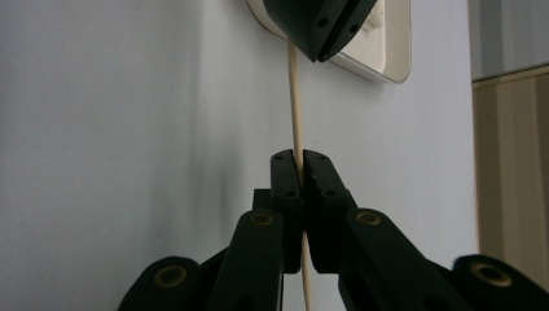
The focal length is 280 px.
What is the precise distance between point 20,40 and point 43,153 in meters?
0.032

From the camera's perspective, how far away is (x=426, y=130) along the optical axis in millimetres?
271

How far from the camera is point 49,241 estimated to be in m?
0.080

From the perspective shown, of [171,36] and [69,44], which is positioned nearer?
[69,44]

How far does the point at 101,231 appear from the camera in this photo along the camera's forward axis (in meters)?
0.089

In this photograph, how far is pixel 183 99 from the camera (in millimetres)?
110

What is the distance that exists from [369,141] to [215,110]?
4.91 inches

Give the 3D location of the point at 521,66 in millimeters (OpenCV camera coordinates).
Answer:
(882, -316, 998)

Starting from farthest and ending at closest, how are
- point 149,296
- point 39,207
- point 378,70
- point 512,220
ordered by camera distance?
point 512,220
point 378,70
point 39,207
point 149,296

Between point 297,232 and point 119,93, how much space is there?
2.95 inches

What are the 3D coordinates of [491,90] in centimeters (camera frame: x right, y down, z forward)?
(82.2, -24.6, 105.6)

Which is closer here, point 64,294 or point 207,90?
point 64,294

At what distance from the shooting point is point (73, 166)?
8.5 centimetres

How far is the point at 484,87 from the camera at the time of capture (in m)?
1.072

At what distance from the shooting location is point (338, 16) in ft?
0.226

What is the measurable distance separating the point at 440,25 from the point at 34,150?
380mm

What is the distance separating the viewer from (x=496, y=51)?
1.046 meters

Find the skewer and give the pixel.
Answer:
[294, 117]
